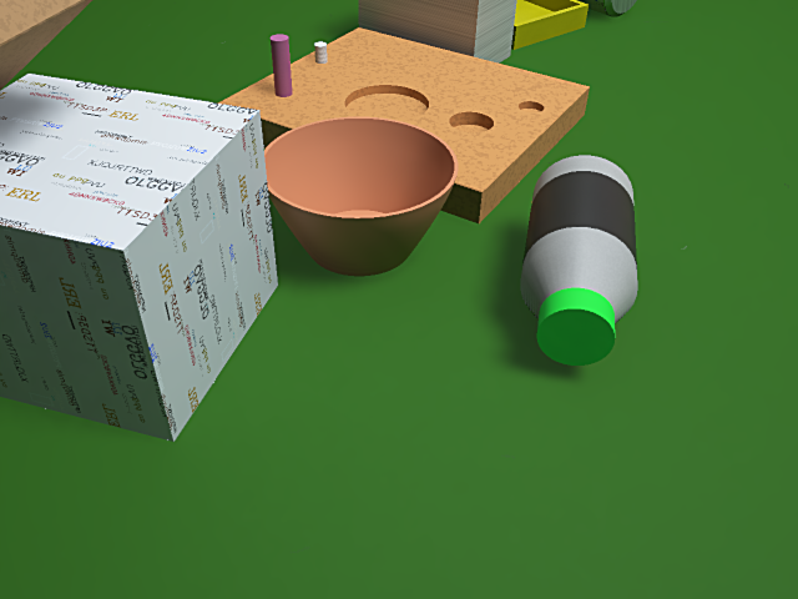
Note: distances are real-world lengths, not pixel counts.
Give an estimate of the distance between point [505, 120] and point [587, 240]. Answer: 16 centimeters
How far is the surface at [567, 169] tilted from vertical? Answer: 65 degrees
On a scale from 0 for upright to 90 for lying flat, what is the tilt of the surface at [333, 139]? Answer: 20 degrees
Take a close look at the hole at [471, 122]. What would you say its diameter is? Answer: 3 centimeters
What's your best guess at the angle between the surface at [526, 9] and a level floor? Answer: 1 degree
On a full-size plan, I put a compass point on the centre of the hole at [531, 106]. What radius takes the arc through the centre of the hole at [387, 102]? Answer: 9 centimeters
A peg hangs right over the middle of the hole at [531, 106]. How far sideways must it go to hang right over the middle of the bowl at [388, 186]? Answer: 15 centimeters
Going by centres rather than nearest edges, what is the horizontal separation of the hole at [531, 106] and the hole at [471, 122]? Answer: 4 centimeters
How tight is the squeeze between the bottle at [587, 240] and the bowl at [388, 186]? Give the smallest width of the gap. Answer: 4 centimeters
